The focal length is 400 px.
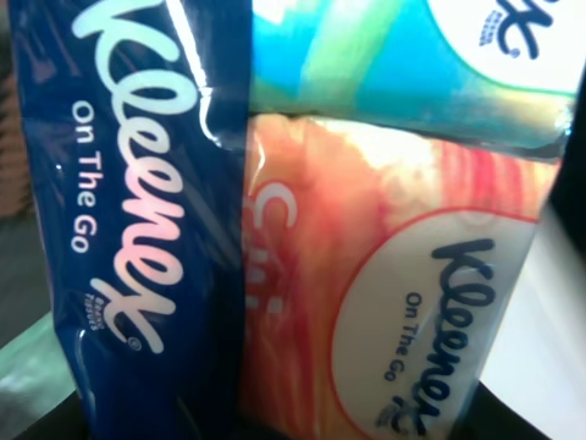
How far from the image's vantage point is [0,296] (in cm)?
39.0

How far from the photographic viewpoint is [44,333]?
0.399m

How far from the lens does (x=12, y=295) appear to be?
1.301 ft

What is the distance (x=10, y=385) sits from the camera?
1.206ft

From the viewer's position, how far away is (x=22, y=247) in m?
0.416

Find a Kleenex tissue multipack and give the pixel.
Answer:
(313,209)

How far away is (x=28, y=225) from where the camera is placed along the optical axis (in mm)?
422

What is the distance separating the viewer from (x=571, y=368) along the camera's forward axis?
0.373 m

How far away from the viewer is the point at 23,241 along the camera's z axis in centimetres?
41.8
